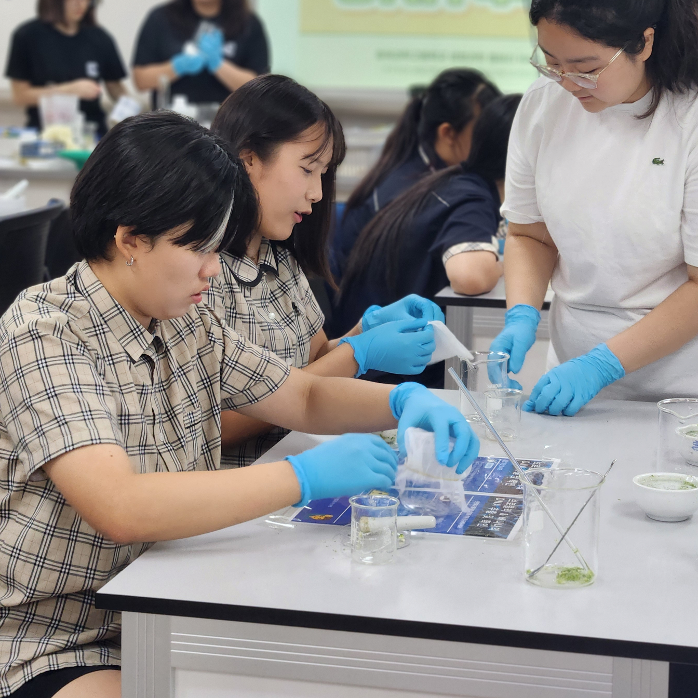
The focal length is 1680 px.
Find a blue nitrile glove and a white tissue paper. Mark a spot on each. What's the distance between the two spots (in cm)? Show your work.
Blue nitrile glove: at (344, 467), depth ≈ 218.0 cm
White tissue paper: at (428, 479), depth ≈ 226.5 cm
Difference in the image plane ≈ 11.5 cm
Depth difference = 226.5 - 218.0 = 8.5 cm
Straight-line distance = sqrt(difference in the image plane^2 + depth difference^2) = sqrt(11.5^2 + 8.5^2) = 14.3 cm
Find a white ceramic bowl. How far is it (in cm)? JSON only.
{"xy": [668, 494], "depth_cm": 221.3}
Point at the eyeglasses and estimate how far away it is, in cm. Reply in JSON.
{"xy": [570, 75], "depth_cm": 270.7}
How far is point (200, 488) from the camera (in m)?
2.113
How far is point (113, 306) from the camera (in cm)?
222.2
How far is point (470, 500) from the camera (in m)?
2.295
